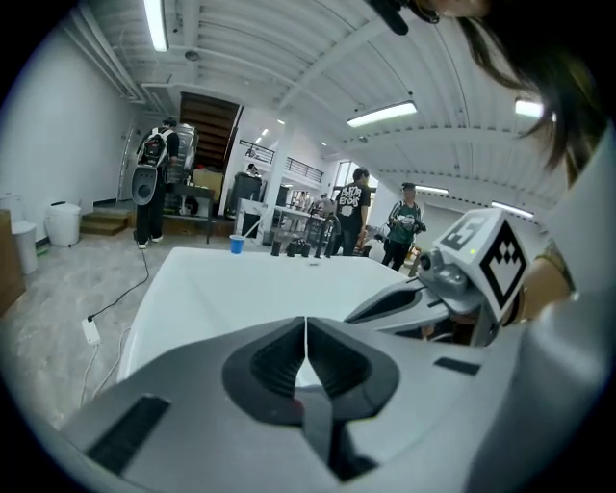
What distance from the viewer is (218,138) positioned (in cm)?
272.1

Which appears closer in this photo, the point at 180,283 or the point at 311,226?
the point at 180,283

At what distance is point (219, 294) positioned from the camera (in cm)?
60.2

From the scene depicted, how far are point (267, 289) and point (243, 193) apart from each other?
260.9 centimetres

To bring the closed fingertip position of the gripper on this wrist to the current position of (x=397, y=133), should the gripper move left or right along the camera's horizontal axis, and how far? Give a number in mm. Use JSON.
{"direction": "right", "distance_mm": 1747}

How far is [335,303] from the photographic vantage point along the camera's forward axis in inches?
42.22

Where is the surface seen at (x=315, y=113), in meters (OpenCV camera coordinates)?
(0.185, -2.696, 2.324)

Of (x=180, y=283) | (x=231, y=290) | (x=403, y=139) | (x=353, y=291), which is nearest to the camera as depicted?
(x=180, y=283)

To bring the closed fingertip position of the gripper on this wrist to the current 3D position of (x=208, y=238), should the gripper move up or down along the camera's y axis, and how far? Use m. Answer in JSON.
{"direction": "up", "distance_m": 0.177}

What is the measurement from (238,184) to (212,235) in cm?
113.0

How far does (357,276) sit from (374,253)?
222.0 cm

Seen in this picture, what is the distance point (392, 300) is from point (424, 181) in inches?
194.60

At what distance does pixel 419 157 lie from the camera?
2.598m

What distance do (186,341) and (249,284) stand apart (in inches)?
15.57

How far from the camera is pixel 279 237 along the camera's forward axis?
9.683 ft

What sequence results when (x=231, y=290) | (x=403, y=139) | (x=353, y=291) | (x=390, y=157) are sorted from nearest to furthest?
(x=231, y=290)
(x=353, y=291)
(x=403, y=139)
(x=390, y=157)

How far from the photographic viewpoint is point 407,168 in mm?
3343

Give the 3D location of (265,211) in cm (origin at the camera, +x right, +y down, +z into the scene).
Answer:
(-70.9, -60.2, 242.5)

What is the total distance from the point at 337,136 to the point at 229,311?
4.057m

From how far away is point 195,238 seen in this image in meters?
2.127

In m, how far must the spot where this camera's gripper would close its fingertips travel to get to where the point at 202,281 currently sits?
0.643

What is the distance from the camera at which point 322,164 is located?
20.775 feet

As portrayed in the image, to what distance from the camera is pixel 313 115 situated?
2401 millimetres

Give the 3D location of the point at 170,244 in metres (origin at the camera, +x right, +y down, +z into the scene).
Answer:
(-1.980, -0.028, 1.670)

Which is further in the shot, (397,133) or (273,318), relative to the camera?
(397,133)

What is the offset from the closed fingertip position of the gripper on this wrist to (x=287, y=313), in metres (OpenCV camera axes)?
(-0.122, 0.359, 0.725)
